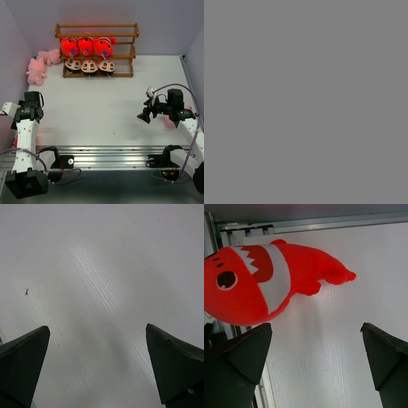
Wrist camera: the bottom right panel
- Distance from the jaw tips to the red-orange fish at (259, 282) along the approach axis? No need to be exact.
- about 6 centimeters
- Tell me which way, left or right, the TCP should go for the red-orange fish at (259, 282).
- left
